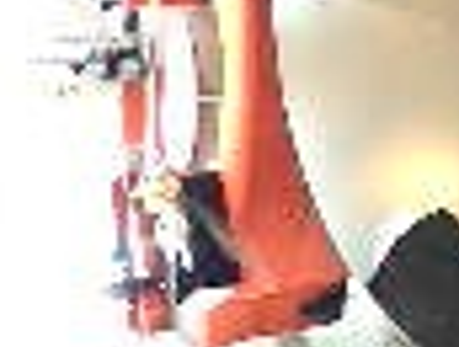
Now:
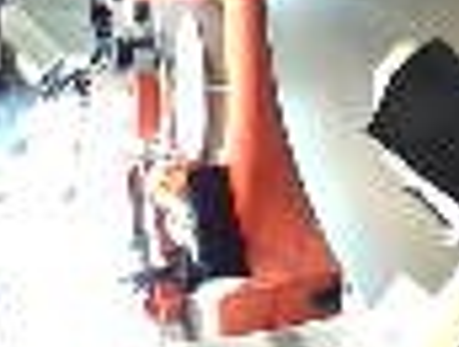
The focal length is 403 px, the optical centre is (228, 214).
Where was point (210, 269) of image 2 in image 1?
[202, 279]
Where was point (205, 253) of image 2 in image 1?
[197, 263]
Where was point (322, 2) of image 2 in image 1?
[332, 6]
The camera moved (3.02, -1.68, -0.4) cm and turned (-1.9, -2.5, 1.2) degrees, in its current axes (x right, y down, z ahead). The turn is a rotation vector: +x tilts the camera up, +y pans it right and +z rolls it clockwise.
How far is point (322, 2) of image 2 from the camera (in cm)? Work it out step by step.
Same point in image 1: (332, 6)
Lens distortion: too large to triangulate
Estimated depth ≈ 43.9 cm
